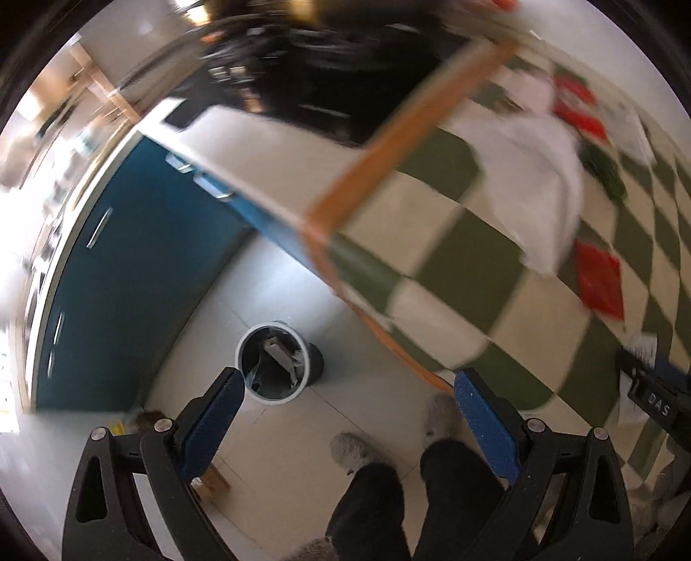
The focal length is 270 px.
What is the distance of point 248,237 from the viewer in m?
1.122

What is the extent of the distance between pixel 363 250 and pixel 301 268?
33.42 inches

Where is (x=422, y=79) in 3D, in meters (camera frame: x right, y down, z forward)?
(0.099, -0.275, 0.238)

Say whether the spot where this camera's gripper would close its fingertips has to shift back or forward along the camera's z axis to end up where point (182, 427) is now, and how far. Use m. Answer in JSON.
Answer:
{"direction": "back", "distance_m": 0.062}

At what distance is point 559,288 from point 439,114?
20.8 cm

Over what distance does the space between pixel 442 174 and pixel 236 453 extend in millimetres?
1147

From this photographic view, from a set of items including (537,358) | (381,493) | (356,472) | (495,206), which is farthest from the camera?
(356,472)

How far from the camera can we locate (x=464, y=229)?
0.181m

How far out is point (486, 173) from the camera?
0.591 feet

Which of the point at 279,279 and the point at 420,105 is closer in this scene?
the point at 420,105

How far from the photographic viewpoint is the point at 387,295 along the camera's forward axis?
18.8 cm

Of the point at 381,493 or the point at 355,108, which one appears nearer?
the point at 355,108

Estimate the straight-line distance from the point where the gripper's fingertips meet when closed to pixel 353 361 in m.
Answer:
0.781

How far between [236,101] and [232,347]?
918mm

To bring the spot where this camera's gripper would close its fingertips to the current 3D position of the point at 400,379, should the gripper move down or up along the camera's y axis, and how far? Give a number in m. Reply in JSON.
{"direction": "down", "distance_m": 0.249}

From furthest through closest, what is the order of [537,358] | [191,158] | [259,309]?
[259,309]
[191,158]
[537,358]

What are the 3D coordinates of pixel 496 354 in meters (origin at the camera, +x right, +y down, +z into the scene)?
(0.105, 0.041, 0.155)

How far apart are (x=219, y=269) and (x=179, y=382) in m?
0.577

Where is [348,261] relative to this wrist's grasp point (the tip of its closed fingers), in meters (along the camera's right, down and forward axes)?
(0.004, -0.060, 0.067)

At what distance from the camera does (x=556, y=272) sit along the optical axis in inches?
6.12

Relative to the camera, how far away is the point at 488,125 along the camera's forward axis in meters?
0.195

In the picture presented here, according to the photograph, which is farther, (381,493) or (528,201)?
(381,493)

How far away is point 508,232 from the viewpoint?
0.168 m

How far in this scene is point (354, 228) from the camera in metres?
0.201

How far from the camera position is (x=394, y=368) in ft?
2.790

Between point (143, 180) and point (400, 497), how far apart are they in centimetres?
119.7

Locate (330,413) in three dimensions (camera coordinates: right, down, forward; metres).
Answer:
(-0.049, 0.414, 0.855)
